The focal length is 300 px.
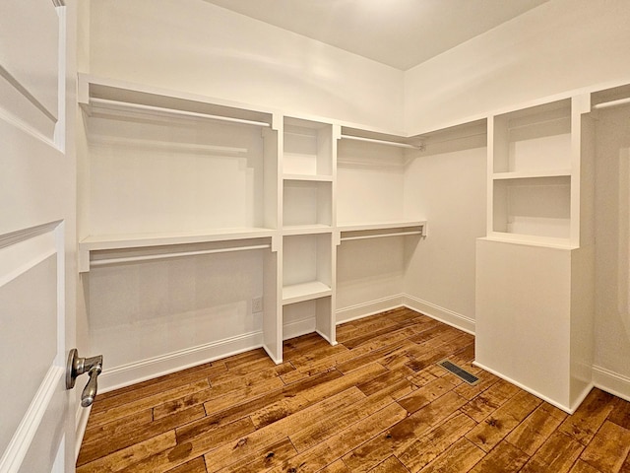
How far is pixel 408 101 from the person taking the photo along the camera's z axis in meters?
3.43

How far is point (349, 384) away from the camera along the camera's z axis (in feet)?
6.91

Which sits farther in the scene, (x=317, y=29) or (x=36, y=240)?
(x=317, y=29)

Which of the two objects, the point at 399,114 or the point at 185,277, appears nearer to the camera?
the point at 185,277

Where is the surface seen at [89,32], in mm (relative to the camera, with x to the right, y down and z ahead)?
(-1454, -1315, 1910)

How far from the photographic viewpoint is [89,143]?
1.92m

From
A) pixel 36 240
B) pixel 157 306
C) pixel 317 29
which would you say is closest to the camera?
pixel 36 240

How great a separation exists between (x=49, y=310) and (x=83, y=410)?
5.60ft

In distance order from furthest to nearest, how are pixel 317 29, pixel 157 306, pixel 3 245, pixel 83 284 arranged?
pixel 317 29
pixel 157 306
pixel 83 284
pixel 3 245

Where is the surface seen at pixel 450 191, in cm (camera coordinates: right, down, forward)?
(137, -45, 300)

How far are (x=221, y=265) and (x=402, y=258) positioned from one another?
214cm

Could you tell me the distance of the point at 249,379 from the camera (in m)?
2.16

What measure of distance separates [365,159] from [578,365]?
2.38 m

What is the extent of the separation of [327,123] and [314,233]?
93 centimetres

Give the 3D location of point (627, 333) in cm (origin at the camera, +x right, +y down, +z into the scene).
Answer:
(210, 65, 199)

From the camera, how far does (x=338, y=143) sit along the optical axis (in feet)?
9.76

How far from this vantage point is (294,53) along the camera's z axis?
2.70 metres

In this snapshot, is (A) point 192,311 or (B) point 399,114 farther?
(B) point 399,114

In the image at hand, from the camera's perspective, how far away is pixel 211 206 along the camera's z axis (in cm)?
236

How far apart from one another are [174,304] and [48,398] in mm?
1901

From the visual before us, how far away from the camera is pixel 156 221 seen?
2160 mm

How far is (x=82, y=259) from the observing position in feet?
5.45

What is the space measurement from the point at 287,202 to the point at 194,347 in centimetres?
142
